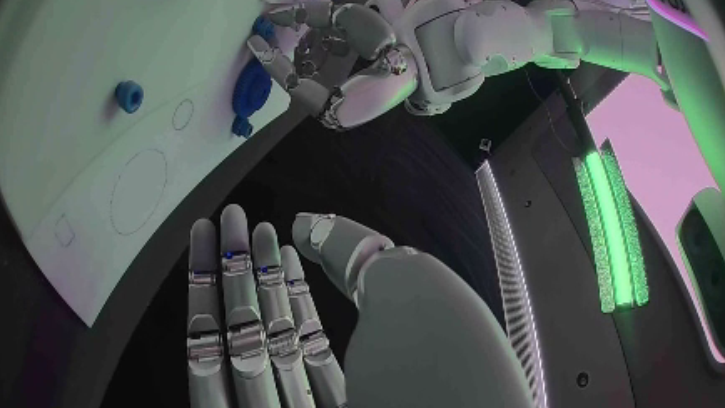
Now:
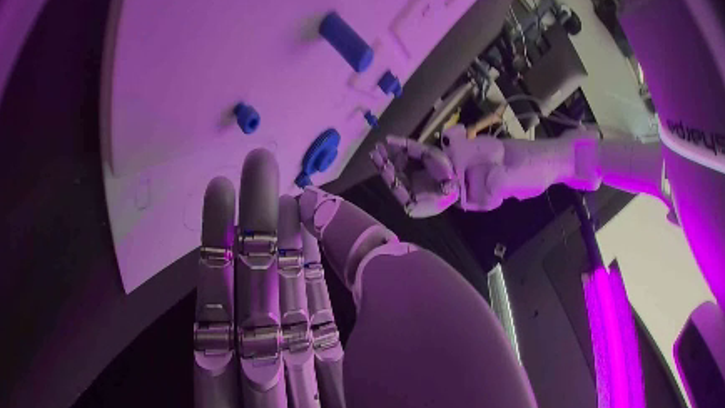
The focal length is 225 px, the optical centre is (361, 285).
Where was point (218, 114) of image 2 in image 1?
[99, 109]
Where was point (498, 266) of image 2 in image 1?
[486, 162]
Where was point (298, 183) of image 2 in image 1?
[236, 131]
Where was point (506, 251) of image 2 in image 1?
[493, 144]
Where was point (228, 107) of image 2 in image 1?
[107, 97]
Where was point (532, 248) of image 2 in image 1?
[518, 138]
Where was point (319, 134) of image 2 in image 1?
[242, 69]
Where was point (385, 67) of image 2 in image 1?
out of view
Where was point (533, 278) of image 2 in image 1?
[523, 168]
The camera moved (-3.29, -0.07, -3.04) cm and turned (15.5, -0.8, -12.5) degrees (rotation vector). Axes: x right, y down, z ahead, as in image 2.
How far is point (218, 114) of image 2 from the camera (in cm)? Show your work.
In image 1: (99, 109)
Lens distortion: too large to triangulate
Depth ≈ 10.9 cm
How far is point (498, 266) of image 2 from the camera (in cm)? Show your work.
In image 1: (486, 162)
Lens distortion: too large to triangulate
Depth ≈ 290.0 cm
